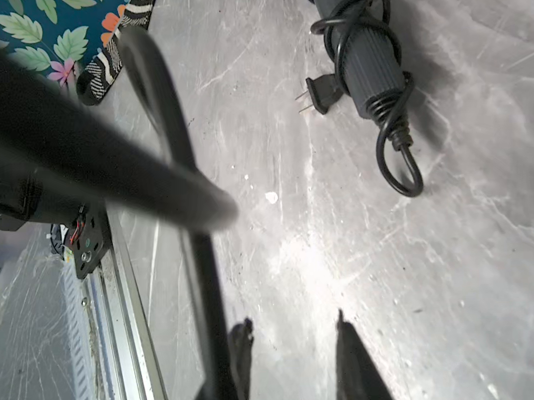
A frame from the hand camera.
lateral delta fingertips to the plug at (324, 90)
A) 3 centimeters left
B) 3 centimeters right
=> B) 3 centimeters right
How far must the end effector move forward until its tips are level with the plug at (324, 90)?
A) 35 centimeters
B) 18 centimeters
C) 10 centimeters
=> B) 18 centimeters
